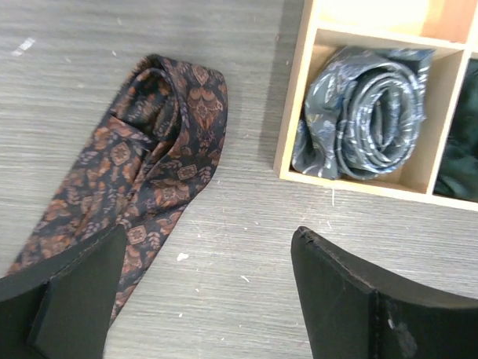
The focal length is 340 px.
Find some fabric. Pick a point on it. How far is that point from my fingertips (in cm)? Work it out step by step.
Where the fingertips would meet: at (205, 234), depth ≈ 14.9 cm
Fabric: at (144, 168), depth ≈ 28.9 cm
Ahead = object depth − fingertip depth = 28.9 − 14.9 = 14.0 cm
Right of the fingertips ≈ -5.5 cm
Down from the fingertips ≈ -3.9 cm
Distance = √(ahead² + right² + down²) = √(14.0² + (-5.5)² + (-3.9)²) = 15.5 cm
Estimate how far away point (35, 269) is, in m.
0.10
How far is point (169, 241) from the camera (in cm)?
33.0
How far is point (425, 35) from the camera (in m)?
0.28
